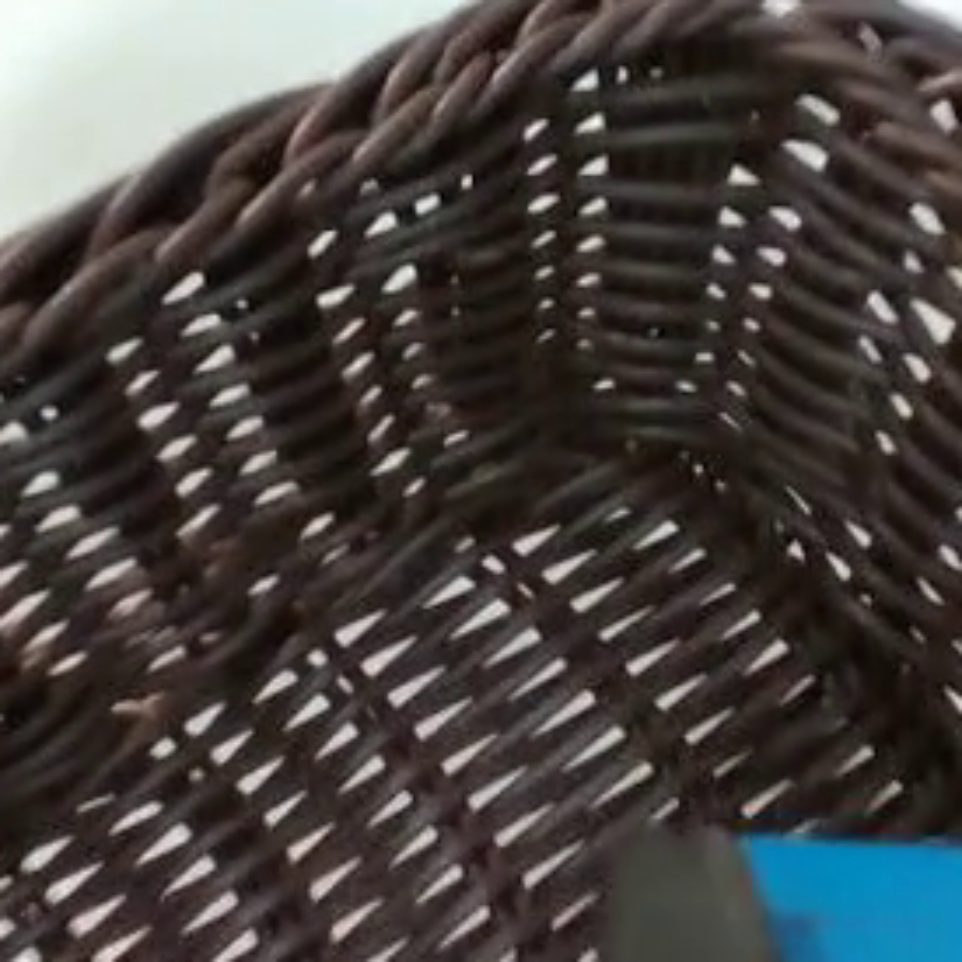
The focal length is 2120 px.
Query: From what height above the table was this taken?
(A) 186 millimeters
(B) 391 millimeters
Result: (B) 391 millimeters
